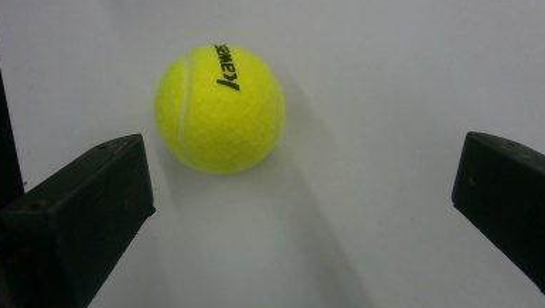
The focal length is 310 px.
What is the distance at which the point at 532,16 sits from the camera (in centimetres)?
23.8

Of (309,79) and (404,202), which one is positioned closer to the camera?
(404,202)

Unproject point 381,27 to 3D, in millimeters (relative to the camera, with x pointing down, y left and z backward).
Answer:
(-98, -85, -235)

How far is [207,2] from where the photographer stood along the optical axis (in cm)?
24.9

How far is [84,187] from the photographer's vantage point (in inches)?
2.56

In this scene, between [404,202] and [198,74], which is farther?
[404,202]

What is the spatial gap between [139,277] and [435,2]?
0.953 ft

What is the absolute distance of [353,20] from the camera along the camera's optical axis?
0.238 meters

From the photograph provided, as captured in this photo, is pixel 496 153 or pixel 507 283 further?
pixel 507 283

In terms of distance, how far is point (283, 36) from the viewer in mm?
232

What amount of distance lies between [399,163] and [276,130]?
3.29 inches

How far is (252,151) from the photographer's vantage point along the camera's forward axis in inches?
5.87

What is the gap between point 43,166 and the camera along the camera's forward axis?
0.624 feet

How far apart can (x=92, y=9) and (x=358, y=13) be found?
0.214 meters

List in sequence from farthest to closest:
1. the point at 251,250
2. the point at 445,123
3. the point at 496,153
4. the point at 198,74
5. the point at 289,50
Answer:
the point at 289,50 > the point at 445,123 > the point at 251,250 > the point at 198,74 > the point at 496,153

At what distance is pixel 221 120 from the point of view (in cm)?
13.6

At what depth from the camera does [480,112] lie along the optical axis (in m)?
0.201

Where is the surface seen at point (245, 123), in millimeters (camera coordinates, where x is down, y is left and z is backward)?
(-14, 12, -140)

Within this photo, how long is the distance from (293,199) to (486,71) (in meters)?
0.170

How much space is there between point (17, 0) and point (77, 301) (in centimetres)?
29.9

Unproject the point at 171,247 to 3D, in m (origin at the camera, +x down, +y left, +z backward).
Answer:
(0.051, 0.054, -0.169)

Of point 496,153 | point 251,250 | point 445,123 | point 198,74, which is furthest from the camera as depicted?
point 445,123

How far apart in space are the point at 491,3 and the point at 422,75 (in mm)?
104
